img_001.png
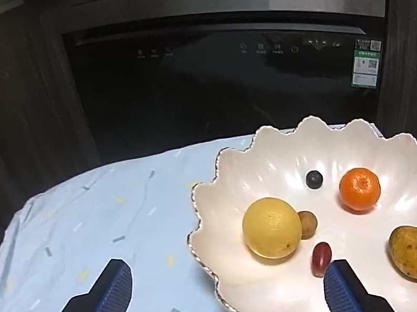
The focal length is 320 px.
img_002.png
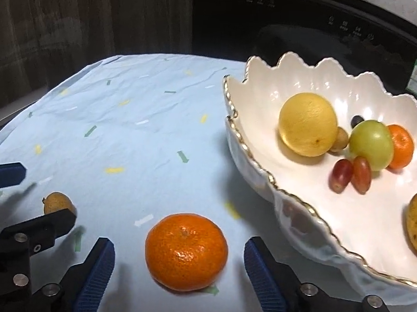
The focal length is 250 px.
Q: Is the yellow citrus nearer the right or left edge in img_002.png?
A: right
